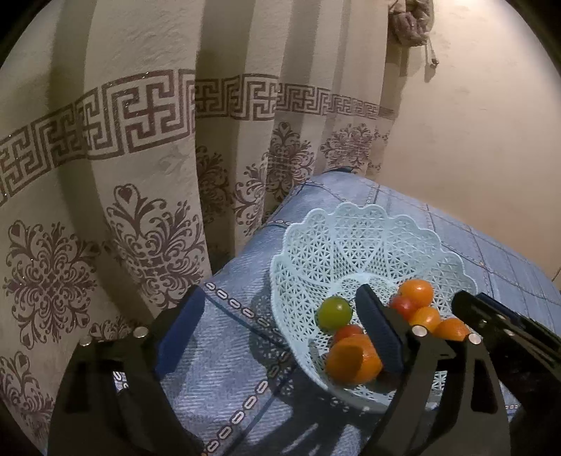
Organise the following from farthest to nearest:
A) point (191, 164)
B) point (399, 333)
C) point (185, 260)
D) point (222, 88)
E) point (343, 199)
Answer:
point (343, 199)
point (222, 88)
point (185, 260)
point (191, 164)
point (399, 333)

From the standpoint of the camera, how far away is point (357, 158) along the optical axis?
2.046 feet

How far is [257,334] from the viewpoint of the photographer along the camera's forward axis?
6.55 inches

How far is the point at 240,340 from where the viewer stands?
0.530 feet

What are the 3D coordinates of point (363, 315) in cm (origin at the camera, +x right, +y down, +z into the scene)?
(4.4, 4.4, 9.9)

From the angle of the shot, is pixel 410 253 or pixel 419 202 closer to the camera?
pixel 410 253

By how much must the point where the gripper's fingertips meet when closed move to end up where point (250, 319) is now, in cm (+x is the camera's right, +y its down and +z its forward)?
(-2.4, 4.3, 4.5)

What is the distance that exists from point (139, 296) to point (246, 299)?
12.3 cm

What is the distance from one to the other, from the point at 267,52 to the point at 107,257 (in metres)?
0.263

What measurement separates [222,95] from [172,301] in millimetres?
232

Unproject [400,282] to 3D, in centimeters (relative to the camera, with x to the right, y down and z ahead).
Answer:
(14.3, 6.1, 21.9)

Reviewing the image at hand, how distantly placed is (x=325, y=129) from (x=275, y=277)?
1.498ft

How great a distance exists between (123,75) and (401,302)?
27.6cm

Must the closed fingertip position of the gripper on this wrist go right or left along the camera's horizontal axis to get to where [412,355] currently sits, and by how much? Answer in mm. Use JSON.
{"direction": "right", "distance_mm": 50}

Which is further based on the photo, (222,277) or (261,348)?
(222,277)

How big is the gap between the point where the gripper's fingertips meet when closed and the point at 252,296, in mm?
73

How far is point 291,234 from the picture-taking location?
0.189 m

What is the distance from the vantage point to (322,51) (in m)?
0.262

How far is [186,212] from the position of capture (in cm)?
16.3

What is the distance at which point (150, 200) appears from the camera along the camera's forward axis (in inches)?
5.18

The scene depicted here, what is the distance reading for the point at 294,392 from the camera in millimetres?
129

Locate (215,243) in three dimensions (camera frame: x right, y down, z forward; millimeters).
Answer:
(-96, 22, 324)

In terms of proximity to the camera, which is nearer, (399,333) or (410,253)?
(399,333)

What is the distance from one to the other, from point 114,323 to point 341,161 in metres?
0.597

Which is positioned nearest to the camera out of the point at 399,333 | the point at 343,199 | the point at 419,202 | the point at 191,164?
the point at 399,333

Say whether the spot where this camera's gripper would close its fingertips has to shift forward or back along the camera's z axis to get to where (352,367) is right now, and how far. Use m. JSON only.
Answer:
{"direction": "back", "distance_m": 0.025}

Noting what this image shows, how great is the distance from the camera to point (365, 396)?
100 mm
